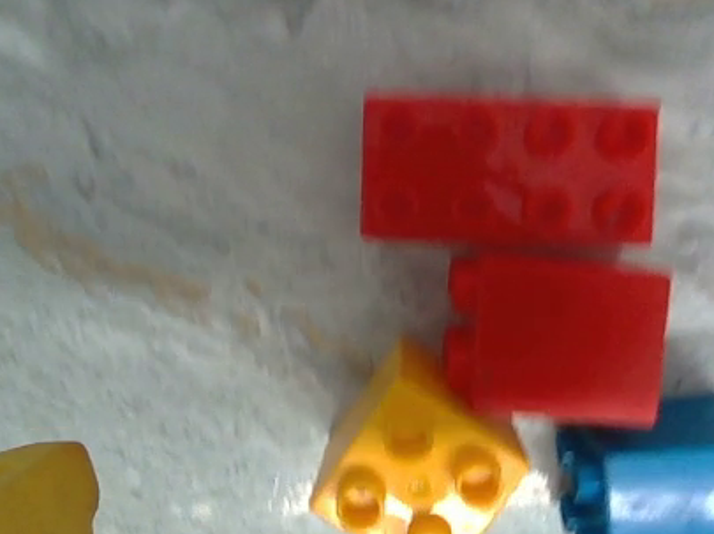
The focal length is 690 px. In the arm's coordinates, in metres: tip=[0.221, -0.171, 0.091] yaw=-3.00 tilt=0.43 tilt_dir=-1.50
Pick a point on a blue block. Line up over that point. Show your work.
Blue block: pixel (674, 496)
Spot straight below the gripper: (420, 400)
Gap right in the image ≈ 0.051 m
Gap up in the image ≈ -0.022 m
Image right, in the arm's axes = (cos(yaw), sin(yaw)) = (cos(-3.00), sin(-3.00)) = (-0.990, -0.141)
Image up, in the arm's axes = (-sin(yaw), cos(yaw)) = (0.141, -0.990)
Move = gap right × image right + gap up × image up = 0.051 × (-0.990, -0.141) + (-0.022) × (0.141, -0.990) = (-0.054, 0.015) m
New position = tip + move = (0.221, -0.171) + (-0.054, 0.015) = (0.167, -0.156) m
Length of the move = √((-0.054)² + 0.015²) = 0.056 m
Lined up before the move (within 0.02 m)? 0.056 ≥ 0.02, so no
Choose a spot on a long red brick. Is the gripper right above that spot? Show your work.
Long red brick: pixel (512, 168)
Spot straight below the gripper: (420, 400)
Gap right in the image ≈ 0.020 m
Gap up in the image ≈ 0.045 m
Image right, in the arm's axes = (cos(yaw), sin(yaw)) = (cos(-3.00), sin(-3.00)) = (-0.990, -0.141)
Image up, in the arm's axes = (-sin(yaw), cos(yaw)) = (0.141, -0.990)
Move = gap right × image right + gap up × image up = 0.020 × (-0.990, -0.141) + 0.045 × (0.141, -0.990) = (-0.013, -0.047) m
New position = tip + move = (0.221, -0.171) + (-0.013, -0.047) = (0.208, -0.218) m
Length of the move = √((-0.013)² + (-0.047)²) = 0.049 m
Lined up (within 0.02 m)? 0.049 ≥ 0.02, so no
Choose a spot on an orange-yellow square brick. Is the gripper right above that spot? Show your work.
Orange-yellow square brick: pixel (418, 464)
Spot straight below the gripper: (420, 400)
Gap right in the image ≈ -0.001 m
Gap up in the image ≈ -0.011 m
Image right, in the arm's axes = (cos(yaw), sin(yaw)) = (cos(-3.00), sin(-3.00)) = (-0.990, -0.141)
Image up, in the arm's axes = (-sin(yaw), cos(yaw)) = (0.141, -0.990)
Move = gap right × image right + gap up × image up = -0.001 × (-0.990, -0.141) + (-0.011) × (0.141, -0.990) = (-0.001, 0.011) m
New position = tip + move = (0.221, -0.171) + (-0.001, 0.011) = (0.220, -0.160) m
Length of the move = √((-0.001)² + 0.011²) = 0.011 m
Lined up (within 0.02 m)? 0.011 < 0.02, so yes
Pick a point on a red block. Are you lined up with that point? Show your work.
Red block: pixel (559, 341)
Spot straight below the gripper: (420, 400)
Gap right in the image ≈ 0.028 m
Gap up in the image ≈ 0.010 m
Image right, in the arm's axes = (cos(yaw), sin(yaw)) = (cos(-3.00), sin(-3.00)) = (-0.990, -0.141)
Image up, in the arm's axes = (-sin(yaw), cos(yaw)) = (0.141, -0.990)
Move = gap right × image right + gap up × image up = 0.028 × (-0.990, -0.141) + 0.010 × (0.141, -0.990) = (-0.026, -0.014) m
New position = tip + move = (0.221, -0.171) + (-0.026, -0.014) = (0.195, -0.185) m
Length of the move = √((-0.026)² + (-0.014)²) = 0.030 m
Lined up (within 0.02 m)? 0.030 ≥ 0.02, so no
